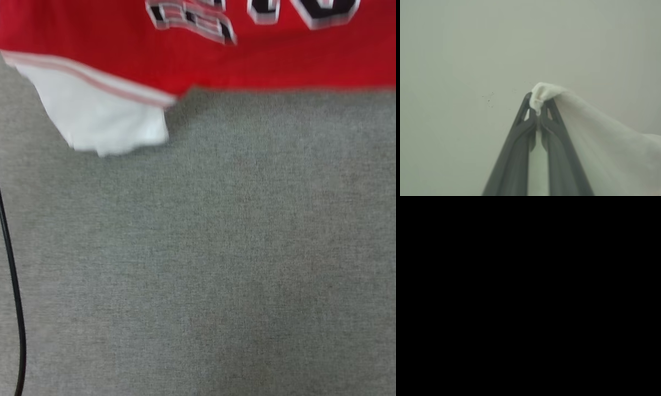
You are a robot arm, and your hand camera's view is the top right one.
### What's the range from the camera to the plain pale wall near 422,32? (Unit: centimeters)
Roughly 38.7 centimeters.

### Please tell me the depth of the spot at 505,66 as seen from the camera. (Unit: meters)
That's 0.411 meters.

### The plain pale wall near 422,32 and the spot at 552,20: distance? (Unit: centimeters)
Somewhere around 29.1 centimeters.

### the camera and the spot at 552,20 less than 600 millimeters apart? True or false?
true

